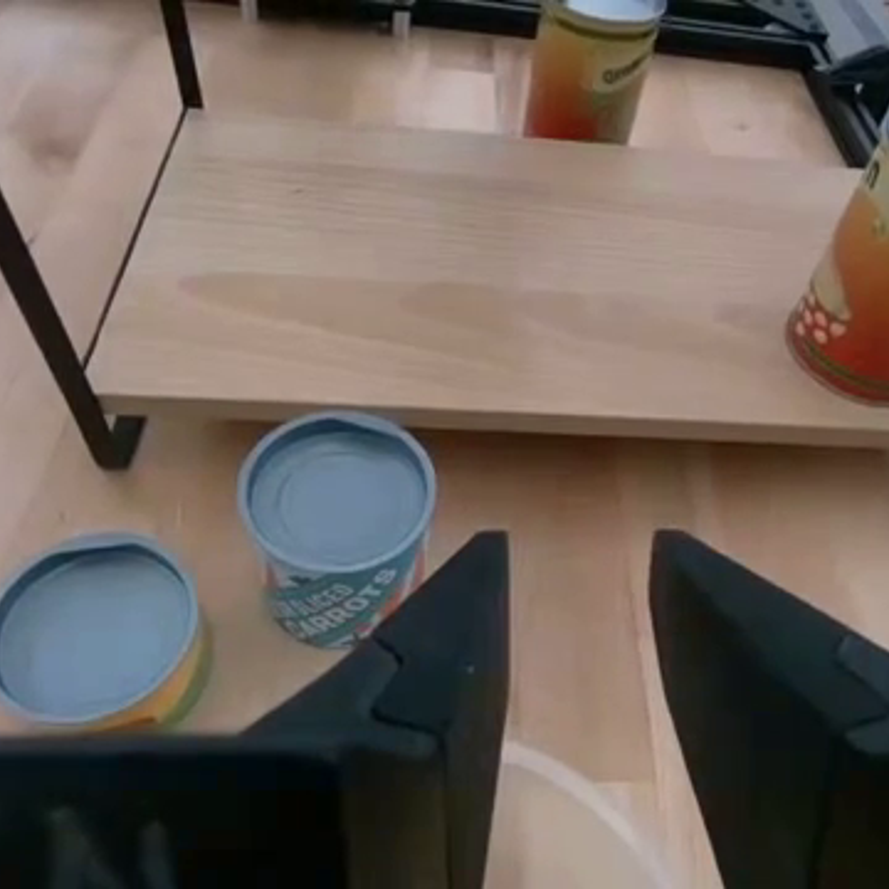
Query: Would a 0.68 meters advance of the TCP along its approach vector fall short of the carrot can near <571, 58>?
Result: no
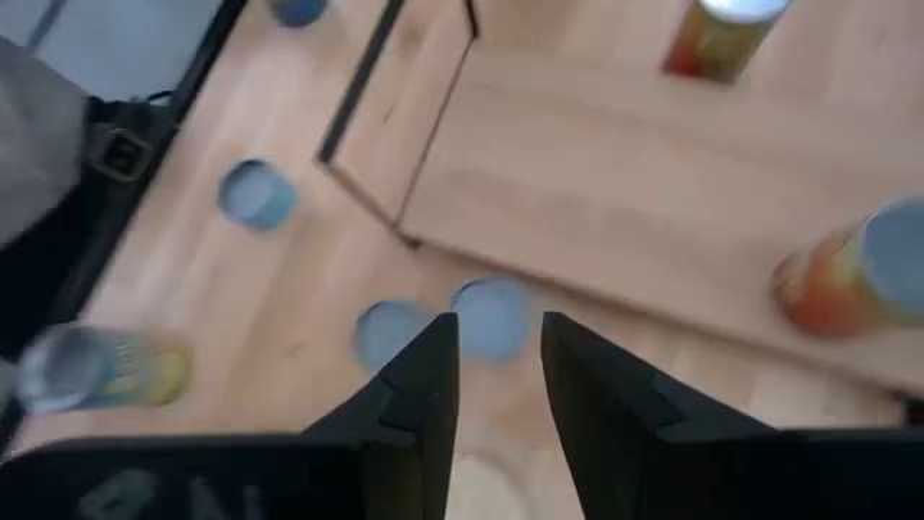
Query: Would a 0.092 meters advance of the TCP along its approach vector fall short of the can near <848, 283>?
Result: yes
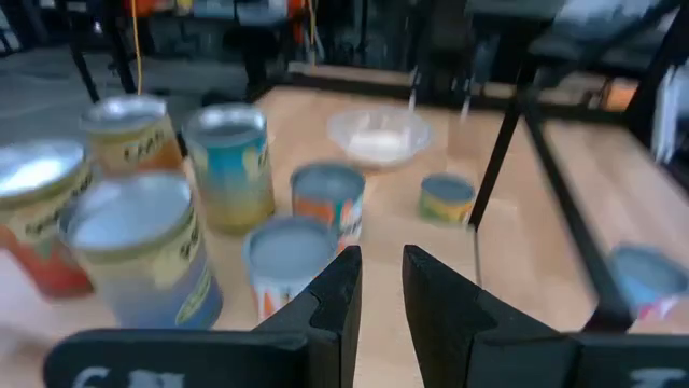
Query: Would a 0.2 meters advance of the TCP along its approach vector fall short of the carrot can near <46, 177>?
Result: no
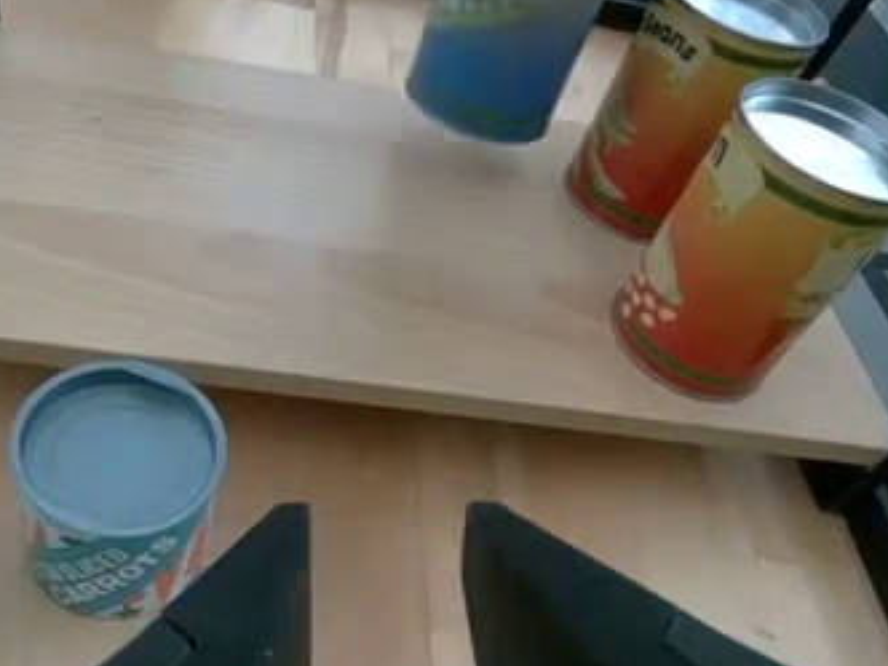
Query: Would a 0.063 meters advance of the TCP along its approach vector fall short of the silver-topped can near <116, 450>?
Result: yes
